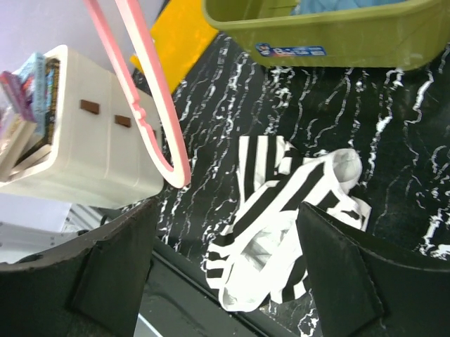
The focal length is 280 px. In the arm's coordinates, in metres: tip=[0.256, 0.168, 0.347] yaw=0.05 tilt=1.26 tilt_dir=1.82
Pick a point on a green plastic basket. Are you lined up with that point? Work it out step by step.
Green plastic basket: at (402, 35)
Spot straight below the gripper: (344, 245)
Gap right in the image ≈ 0.124 m
Gap up in the image ≈ 0.243 m
Image right, in the arm's axes = (cos(yaw), sin(yaw)) = (cos(0.05), sin(0.05)) = (0.999, 0.050)
Image up, in the arm's axes = (-sin(yaw), cos(yaw)) = (-0.050, 0.999)
Move = gap right × image right + gap up × image up = 0.124 × (0.999, 0.050) + 0.243 × (-0.050, 0.999) = (0.112, 0.249) m
New position = tip + move = (0.256, 0.168) + (0.112, 0.249) = (0.368, 0.417) m
Length of the move = √(0.112² + 0.249²) = 0.273 m
Lined up (within 0.02 m)? 0.273 ≥ 0.02, so no
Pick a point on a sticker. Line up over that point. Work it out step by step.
Sticker: at (264, 49)
Spot straight below the gripper: (344, 245)
Gap right in the image ≈ -0.068 m
Gap up in the image ≈ 0.327 m
Image right, in the arm's axes = (cos(yaw), sin(yaw)) = (cos(0.05), sin(0.05)) = (0.999, 0.050)
Image up, in the arm's axes = (-sin(yaw), cos(yaw)) = (-0.050, 0.999)
Move = gap right × image right + gap up × image up = -0.068 × (0.999, 0.050) + 0.327 × (-0.050, 0.999) = (-0.084, 0.323) m
New position = tip + move = (0.256, 0.168) + (-0.084, 0.323) = (0.172, 0.491) m
Length of the move = √((-0.084)² + 0.323²) = 0.334 m
Lined up already (within 0.02 m)? 0.334 ≥ 0.02, so no
